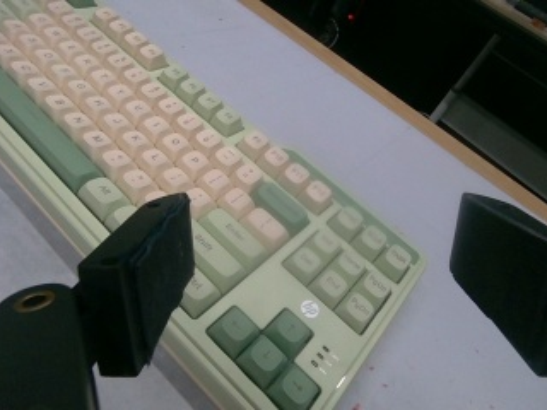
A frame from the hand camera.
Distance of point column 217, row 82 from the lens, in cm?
About 36.4 cm.
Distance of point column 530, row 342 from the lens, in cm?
About 7.1 cm.
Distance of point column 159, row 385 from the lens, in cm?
About 17.3 cm.
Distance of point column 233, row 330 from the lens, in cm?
About 17.1 cm.
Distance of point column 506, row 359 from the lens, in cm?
About 25.0 cm.
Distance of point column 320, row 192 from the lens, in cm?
About 24.1 cm.
